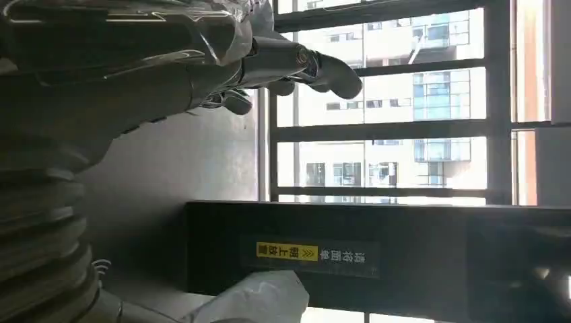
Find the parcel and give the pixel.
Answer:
[258,303]

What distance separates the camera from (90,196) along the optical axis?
315mm
